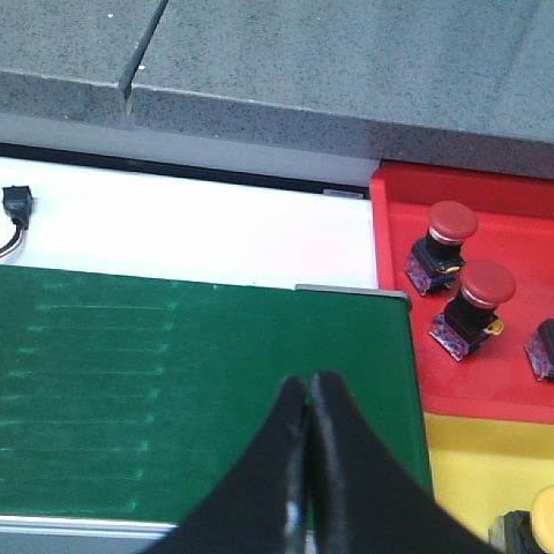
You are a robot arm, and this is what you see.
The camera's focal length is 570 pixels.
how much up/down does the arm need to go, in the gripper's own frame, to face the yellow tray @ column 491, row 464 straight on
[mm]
187 mm down.
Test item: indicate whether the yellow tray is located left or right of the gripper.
Right.
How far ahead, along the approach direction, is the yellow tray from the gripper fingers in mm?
212 mm.
